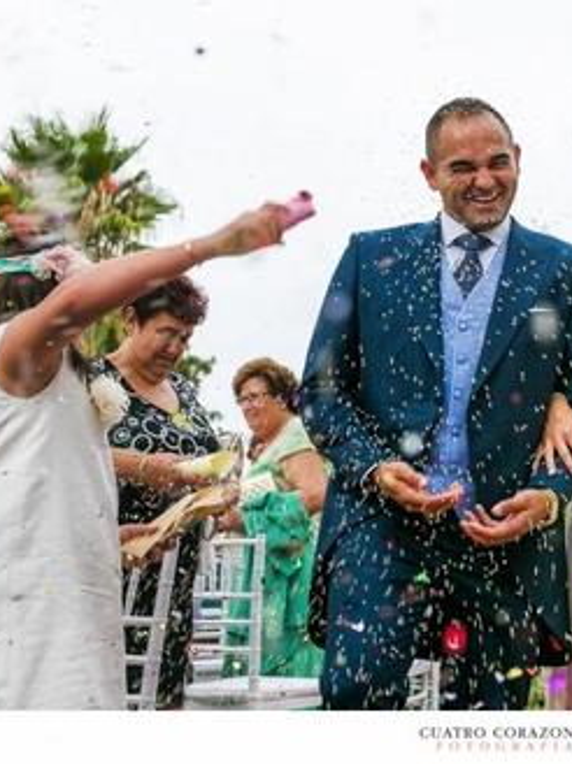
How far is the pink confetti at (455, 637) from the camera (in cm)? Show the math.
Edges: (455, 619), (455, 656)
True span ≈ 7.2 cm
Apparent span = 656 − 619 = 37 px
Focal length ≈ 1550 px
Distance from the camera = focal length × true span / apparent span = 1550 × 7.2 / 37 = 301.6 cm
